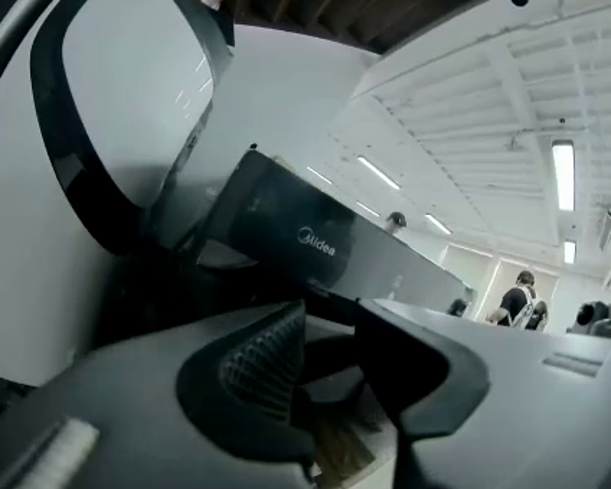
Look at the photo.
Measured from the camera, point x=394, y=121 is 9 ft away.
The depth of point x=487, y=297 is 17 ft.
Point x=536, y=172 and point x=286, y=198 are 11 ft apart.
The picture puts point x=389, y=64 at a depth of 5 ft.
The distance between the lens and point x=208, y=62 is 1 ft.
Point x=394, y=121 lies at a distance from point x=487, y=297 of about 19 ft.
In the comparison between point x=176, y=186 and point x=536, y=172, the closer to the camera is point x=176, y=186.
